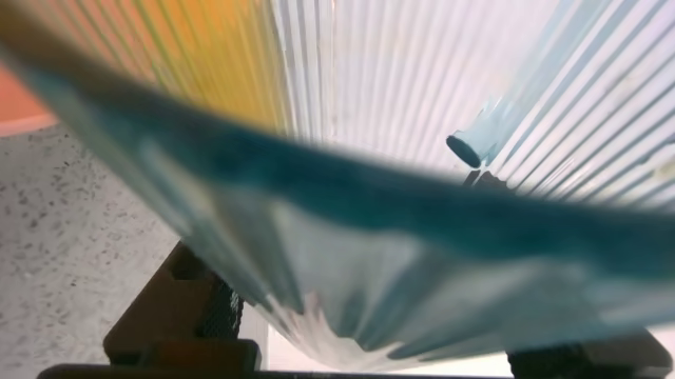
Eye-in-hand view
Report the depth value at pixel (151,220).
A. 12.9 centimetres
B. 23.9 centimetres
B.
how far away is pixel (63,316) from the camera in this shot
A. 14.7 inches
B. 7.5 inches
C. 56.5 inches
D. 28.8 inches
B.
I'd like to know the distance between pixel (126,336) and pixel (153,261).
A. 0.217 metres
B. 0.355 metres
A.
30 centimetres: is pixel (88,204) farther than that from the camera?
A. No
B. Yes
A.
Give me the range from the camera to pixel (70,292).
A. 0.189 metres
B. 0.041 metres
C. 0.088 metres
A.
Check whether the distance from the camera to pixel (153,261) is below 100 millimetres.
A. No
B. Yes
A.
